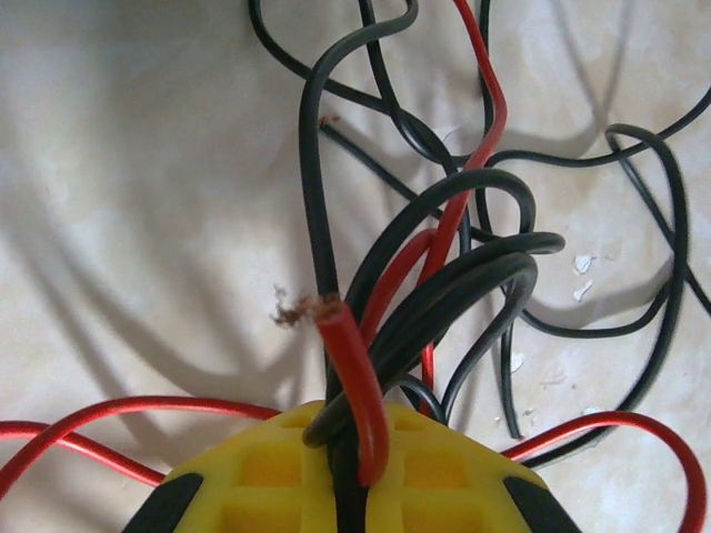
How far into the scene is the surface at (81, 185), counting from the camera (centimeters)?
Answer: 10.4 cm
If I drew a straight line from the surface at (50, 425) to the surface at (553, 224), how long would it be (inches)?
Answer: 6.3 in
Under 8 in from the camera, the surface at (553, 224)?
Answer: yes
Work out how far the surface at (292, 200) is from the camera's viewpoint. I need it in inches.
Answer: 4.8 in
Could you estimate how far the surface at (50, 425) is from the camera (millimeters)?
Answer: 96 mm
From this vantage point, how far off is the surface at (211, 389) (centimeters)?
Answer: 11.0 cm
